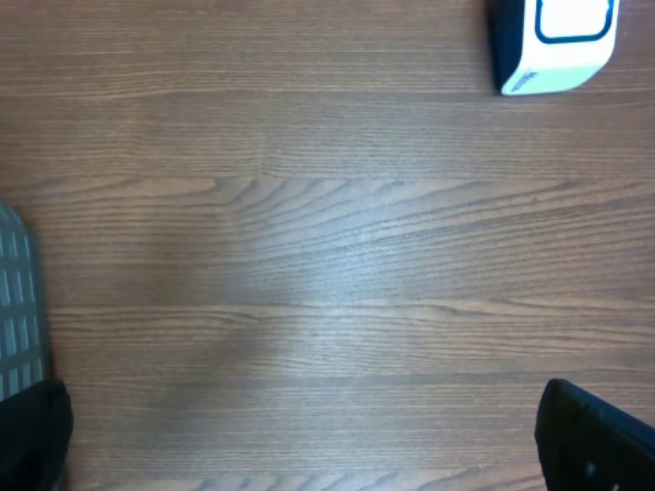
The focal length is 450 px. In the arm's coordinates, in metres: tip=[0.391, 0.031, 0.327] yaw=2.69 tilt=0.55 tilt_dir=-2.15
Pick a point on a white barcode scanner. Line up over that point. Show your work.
White barcode scanner: pixel (554, 34)
Spot straight below the gripper: (269, 313)
Gap right in the image ~ 0.250 m
Gap up in the image ~ 0.254 m
Image right, in the arm's axes = (cos(yaw), sin(yaw)) = (cos(2.69), sin(2.69)) = (-0.900, 0.436)
Image up, in the arm's axes = (-sin(yaw), cos(yaw)) = (-0.436, -0.900)
Move = gap right * image right + gap up * image up = 0.250 * (-0.900, 0.436) + 0.254 * (-0.436, -0.900) = (-0.336, -0.120) m
New position = tip + move = (0.391, 0.031) + (-0.336, -0.120) = (0.055, -0.089) m
Length of the move = sqrt((-0.336)**2 + (-0.120)**2) = 0.357 m
Lined up before the move (within 0.02 m)? 0.357 >= 0.02, so no
